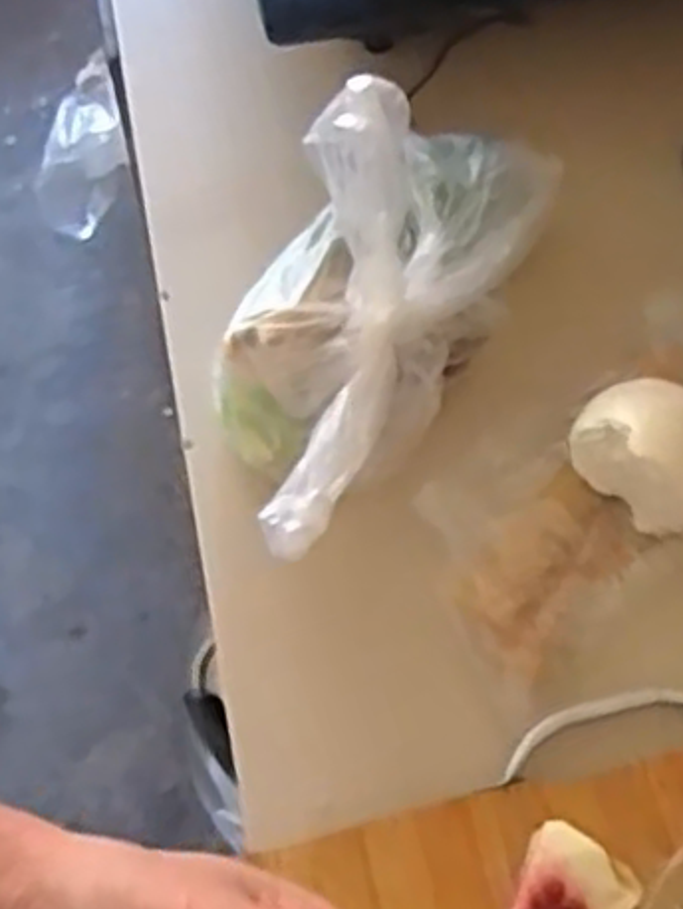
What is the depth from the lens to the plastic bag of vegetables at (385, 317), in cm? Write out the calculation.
Opposite edges: (489, 136), (279, 559)
Actual size parallel to the image plane ≈ 21.3 cm
Size in pixels = √((489 − 279)² + (559 − 136)²) = 472 px
Focal length ≈ 1210 px
Distance from the camera = focal length × actual size ÷ size in pixels = 1210 × 21.3 ÷ 472 = 54.6 cm
